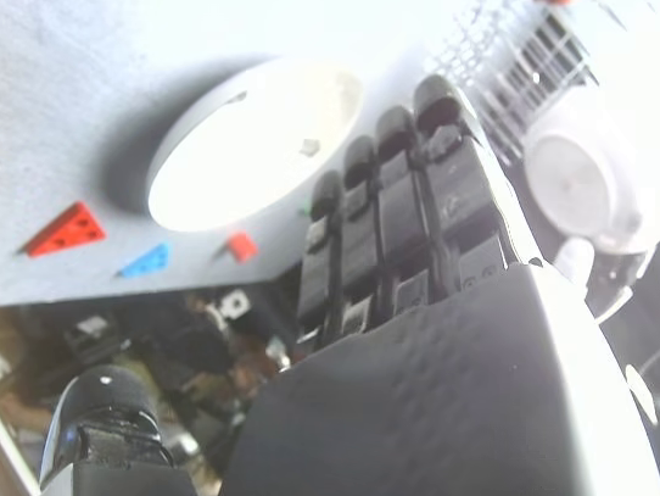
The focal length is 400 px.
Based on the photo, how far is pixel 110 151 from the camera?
0.253m

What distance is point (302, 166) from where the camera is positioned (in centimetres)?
42.2

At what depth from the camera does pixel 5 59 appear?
0.545ft

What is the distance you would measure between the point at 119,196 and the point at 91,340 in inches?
48.21

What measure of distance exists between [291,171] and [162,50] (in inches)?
8.96

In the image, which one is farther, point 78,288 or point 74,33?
point 78,288

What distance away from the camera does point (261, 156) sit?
1.246 feet

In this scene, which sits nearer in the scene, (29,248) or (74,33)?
(74,33)

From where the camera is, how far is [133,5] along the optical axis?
182mm

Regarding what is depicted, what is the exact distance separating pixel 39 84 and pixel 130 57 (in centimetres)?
4.2

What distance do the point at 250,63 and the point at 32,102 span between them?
12.3 cm

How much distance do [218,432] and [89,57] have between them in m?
2.094

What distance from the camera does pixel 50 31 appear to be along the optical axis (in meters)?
0.169

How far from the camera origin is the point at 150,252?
0.412 metres

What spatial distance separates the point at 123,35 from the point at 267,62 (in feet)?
0.325

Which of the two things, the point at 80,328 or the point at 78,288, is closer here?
the point at 78,288

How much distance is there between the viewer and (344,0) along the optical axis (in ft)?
0.868

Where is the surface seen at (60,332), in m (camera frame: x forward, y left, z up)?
(1.286, 0.847, -0.266)

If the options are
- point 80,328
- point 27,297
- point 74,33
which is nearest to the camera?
point 74,33

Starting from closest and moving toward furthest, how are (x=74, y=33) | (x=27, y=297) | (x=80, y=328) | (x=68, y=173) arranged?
1. (x=74, y=33)
2. (x=68, y=173)
3. (x=27, y=297)
4. (x=80, y=328)

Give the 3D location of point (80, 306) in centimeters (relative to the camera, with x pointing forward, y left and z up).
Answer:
(131.2, 79.5, -18.8)

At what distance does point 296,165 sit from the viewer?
426mm

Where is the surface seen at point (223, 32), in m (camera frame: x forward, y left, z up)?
(0.227, 0.058, 0.118)
